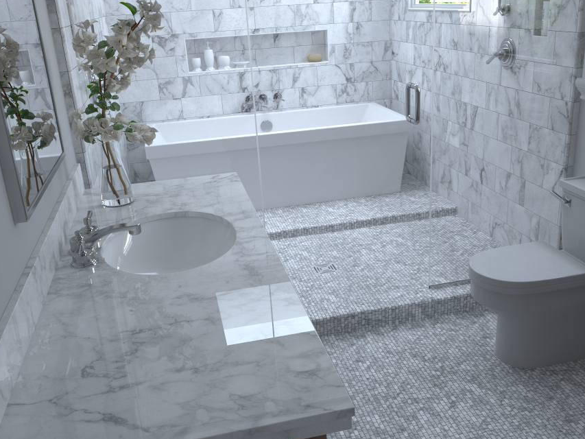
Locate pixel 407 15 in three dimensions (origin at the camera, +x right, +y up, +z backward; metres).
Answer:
(1.23, 2.19, -6.52)

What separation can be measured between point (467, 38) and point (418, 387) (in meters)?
4.27

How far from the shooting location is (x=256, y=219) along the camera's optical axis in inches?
80.1

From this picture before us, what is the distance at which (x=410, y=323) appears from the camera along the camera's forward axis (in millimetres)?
3026

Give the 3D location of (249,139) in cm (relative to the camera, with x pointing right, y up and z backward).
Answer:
(-40, 74, -567)

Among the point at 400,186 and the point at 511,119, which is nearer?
the point at 511,119

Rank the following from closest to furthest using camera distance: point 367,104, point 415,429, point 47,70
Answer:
point 47,70 < point 415,429 < point 367,104

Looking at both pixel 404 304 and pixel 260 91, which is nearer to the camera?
pixel 404 304

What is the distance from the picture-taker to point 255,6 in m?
6.54

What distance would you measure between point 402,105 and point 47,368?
5.72 metres

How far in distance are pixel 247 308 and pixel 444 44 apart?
523 centimetres

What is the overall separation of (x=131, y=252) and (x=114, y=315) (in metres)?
0.62

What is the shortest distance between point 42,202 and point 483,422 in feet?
5.74

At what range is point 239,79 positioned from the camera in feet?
21.2

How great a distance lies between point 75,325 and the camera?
4.68 feet

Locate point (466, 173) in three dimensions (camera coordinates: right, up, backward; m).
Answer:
(1.66, 0.43, -5.75)

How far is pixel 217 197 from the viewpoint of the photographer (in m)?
2.29

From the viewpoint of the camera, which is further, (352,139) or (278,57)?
(278,57)

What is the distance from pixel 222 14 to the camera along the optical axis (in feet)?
21.4

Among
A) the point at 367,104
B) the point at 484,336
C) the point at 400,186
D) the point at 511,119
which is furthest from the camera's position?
the point at 367,104

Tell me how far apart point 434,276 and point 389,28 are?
312 cm

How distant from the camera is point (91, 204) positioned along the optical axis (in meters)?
2.30

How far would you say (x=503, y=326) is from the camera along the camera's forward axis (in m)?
2.61
